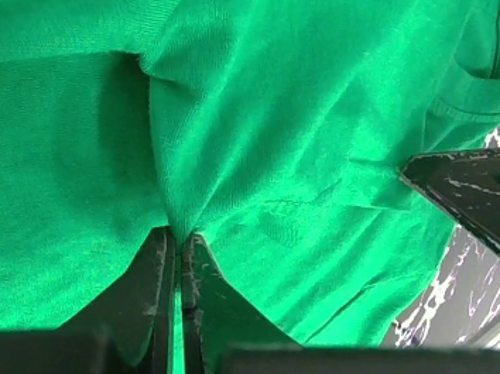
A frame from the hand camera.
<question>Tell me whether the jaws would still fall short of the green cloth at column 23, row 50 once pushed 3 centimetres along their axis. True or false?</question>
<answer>false</answer>
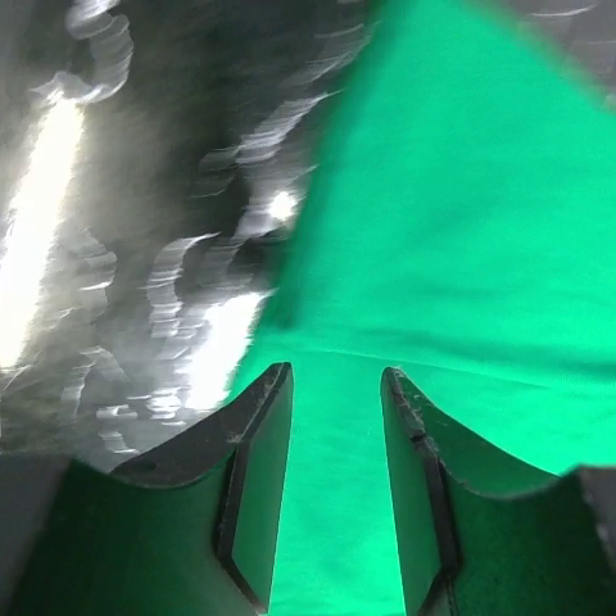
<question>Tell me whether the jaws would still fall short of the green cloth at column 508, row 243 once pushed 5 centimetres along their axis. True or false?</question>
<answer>true</answer>
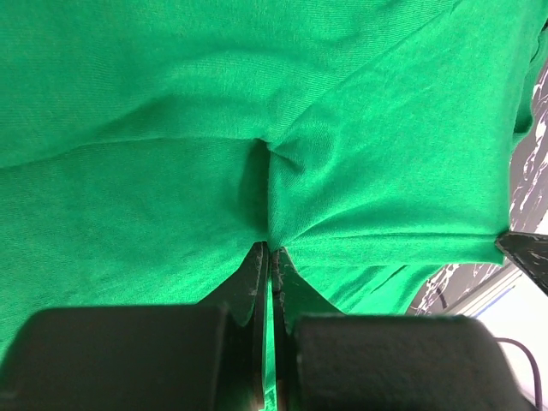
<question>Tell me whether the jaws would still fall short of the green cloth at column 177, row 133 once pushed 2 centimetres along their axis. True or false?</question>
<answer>false</answer>
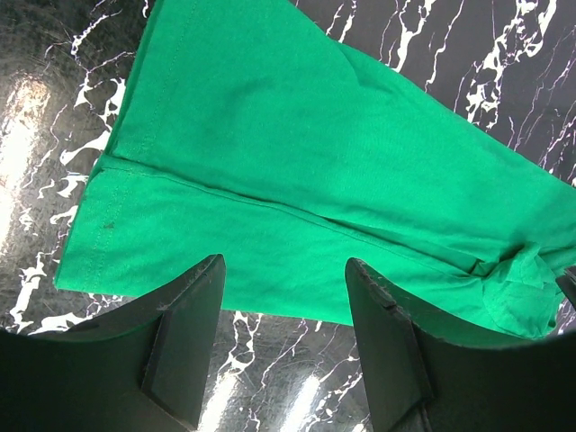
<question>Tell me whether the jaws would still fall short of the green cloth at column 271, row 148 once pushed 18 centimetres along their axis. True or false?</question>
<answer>false</answer>
